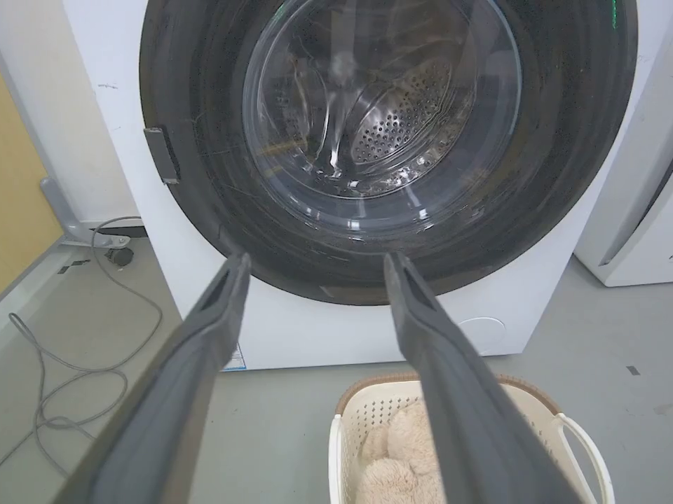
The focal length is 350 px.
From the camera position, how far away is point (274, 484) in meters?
0.525

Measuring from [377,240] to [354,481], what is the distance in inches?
12.51

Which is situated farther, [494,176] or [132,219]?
[132,219]

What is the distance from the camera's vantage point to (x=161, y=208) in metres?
0.428

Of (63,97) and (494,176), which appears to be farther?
(63,97)

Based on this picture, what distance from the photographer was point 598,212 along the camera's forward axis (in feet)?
2.708

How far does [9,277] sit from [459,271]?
1033 millimetres

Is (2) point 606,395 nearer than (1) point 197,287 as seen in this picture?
No

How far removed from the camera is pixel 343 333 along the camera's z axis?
0.599m

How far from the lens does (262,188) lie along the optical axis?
42.4cm

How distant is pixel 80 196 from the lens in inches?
38.36

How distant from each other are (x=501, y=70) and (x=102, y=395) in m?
0.853

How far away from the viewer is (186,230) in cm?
45.0

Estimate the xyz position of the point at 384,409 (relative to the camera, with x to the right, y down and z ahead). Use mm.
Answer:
(70, 234, 516)

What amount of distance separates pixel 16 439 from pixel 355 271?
2.291ft

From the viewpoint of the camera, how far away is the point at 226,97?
35.4 centimetres

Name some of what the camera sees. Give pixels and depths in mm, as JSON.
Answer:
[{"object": "perforated steel drum", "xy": [398, 127], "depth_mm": 436}]

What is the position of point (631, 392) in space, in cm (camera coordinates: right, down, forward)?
(54.4, 26.0, 63.3)
